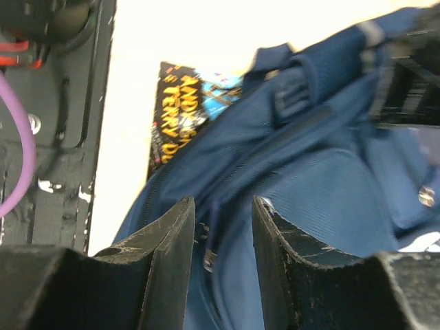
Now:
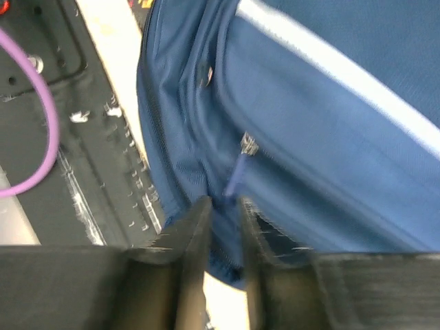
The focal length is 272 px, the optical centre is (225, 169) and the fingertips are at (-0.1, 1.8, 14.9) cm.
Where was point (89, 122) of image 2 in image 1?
[53, 194]
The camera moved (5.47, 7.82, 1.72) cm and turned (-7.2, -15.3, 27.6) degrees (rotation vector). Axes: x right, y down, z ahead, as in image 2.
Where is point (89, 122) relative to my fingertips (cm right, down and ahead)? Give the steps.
Same point in image 1: (53, 194)
Lens distortion: small
With the camera's turn undone = (53, 194) rotated by (7.2, 15.3, -27.6) degrees = (160, 211)
Shift in y = 211 - 122 = 89 px
Pixels from centre = 211 - 169 = 42 px
Depth = (focal length * move down - pixels from centre * move ahead) / shift = (272 * 7.82 - 42 * 1.72) / 89 = (2127.04 - 72.24) / 89 = 2054.8 / 89 = 23.1 cm
Right of the camera ~ -11.7 cm
Down from the camera ~ -4.1 cm
Offset = (right, down, depth) - fingertips = (-11.7, -4.1, 23.1) - (-0.1, 1.8, 14.9) = (-11.6, -5.9, 8.2) cm
Between the fingers? no
